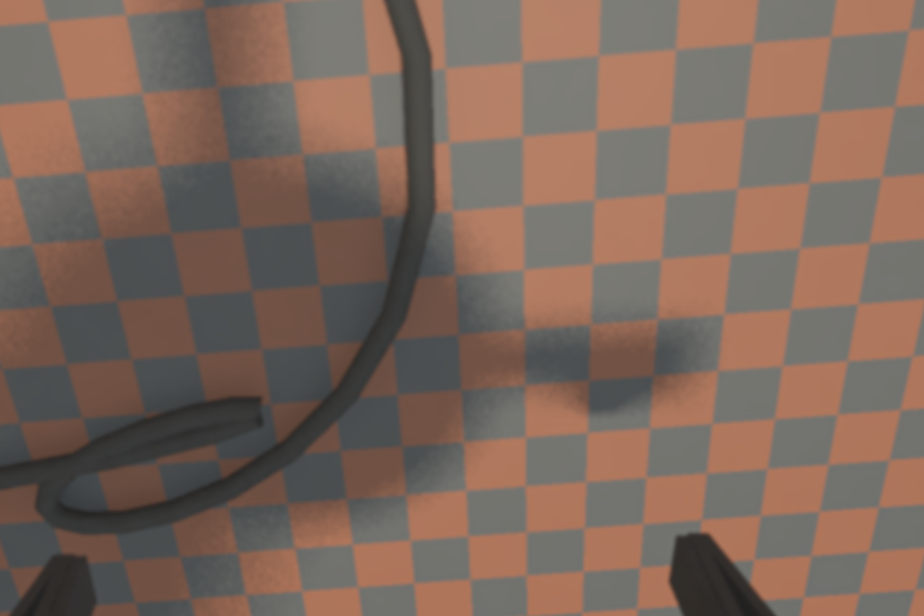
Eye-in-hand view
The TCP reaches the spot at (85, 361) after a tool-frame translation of 6 cm to the left, 1 cm up and 4 cm forward.
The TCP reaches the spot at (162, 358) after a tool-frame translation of 4 cm to the left, 1 cm up and 4 cm forward.
